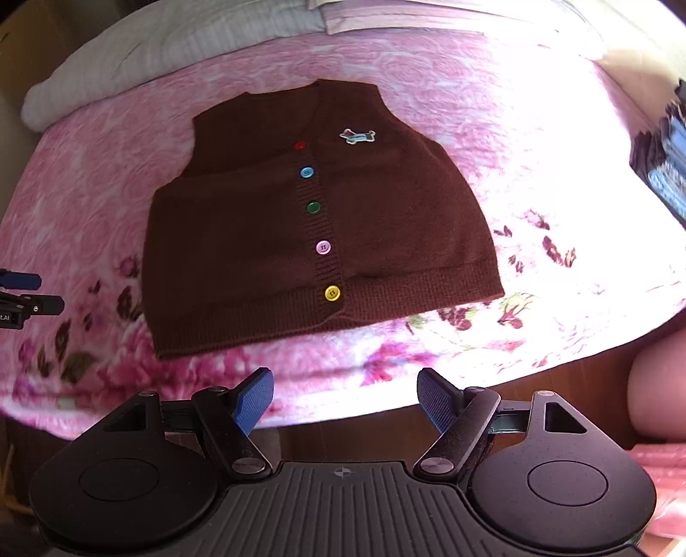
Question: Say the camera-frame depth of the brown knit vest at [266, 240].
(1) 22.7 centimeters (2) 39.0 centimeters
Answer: (2)

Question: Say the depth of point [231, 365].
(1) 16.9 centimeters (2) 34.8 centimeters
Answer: (2)

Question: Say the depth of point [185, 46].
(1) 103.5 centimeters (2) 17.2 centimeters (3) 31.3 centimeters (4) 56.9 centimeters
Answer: (4)

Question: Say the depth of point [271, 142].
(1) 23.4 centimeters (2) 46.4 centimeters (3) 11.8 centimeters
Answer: (2)

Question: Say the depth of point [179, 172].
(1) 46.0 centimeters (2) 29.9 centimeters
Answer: (1)

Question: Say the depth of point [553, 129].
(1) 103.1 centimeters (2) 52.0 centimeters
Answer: (2)

